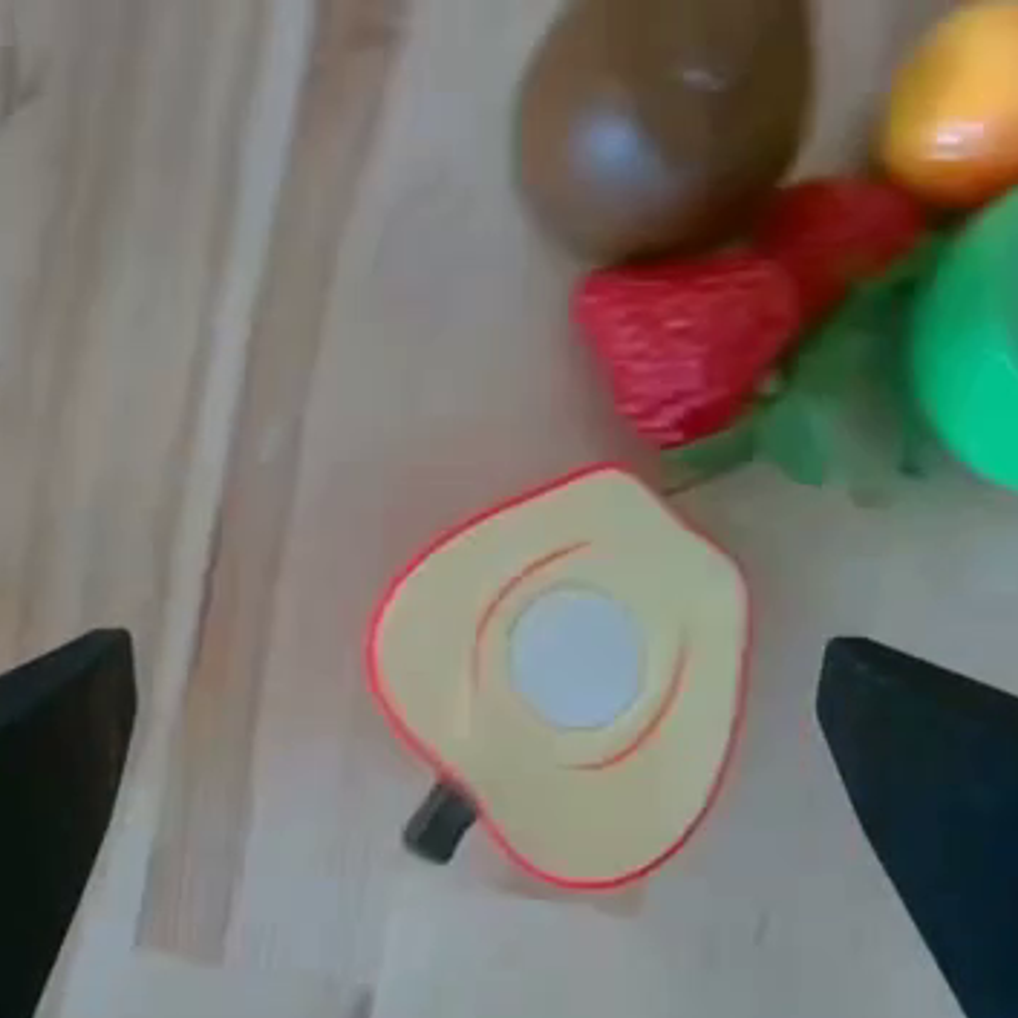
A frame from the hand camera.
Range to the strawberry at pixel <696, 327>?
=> 0.138 metres
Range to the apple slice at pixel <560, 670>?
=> 0.138 metres
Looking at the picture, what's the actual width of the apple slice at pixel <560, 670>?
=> 0.056 metres
